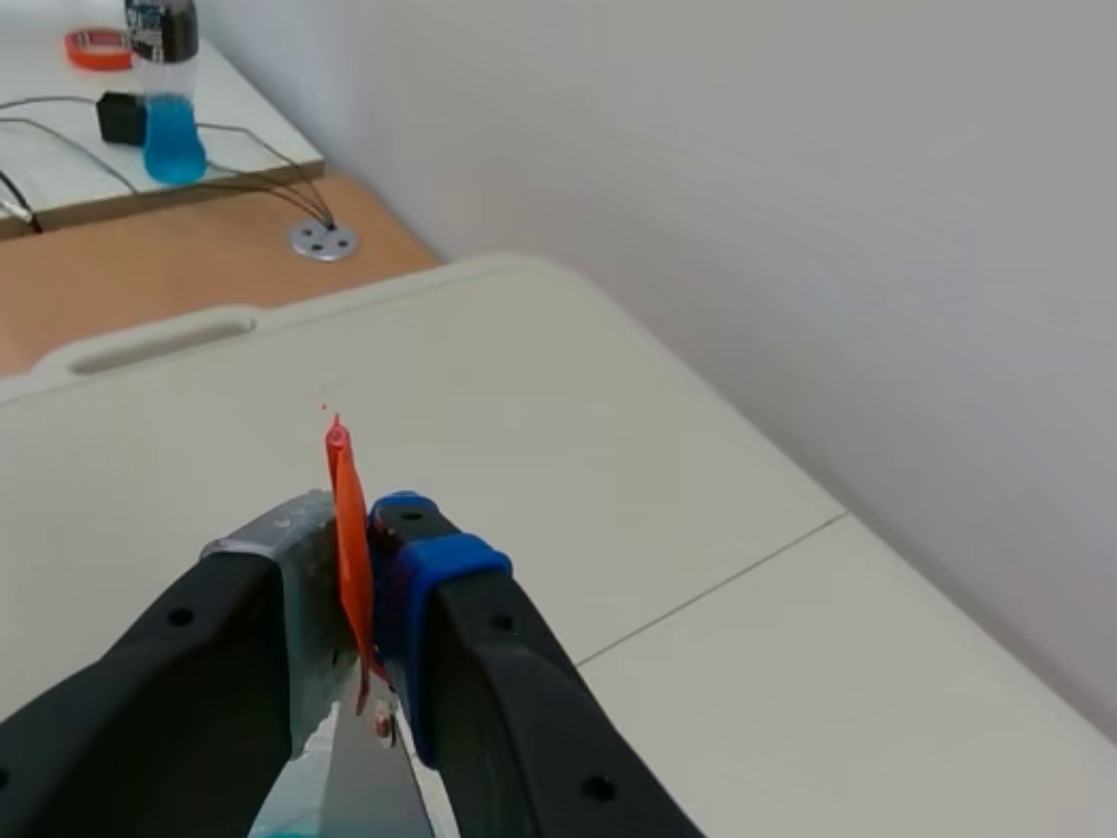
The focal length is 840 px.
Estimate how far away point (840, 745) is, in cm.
35.4
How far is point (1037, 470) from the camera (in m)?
0.495
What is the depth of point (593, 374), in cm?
48.9
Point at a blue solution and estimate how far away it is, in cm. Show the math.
Position in the image: (175, 158)
Edge pixels: (175, 94), (175, 184)
Size in pixels = 184 - 94 = 90 px
Real size ≈ 9.0 cm
Depth = focal length · real size / size in pixels = 840 · 9.0 / 90 = 84.0 cm
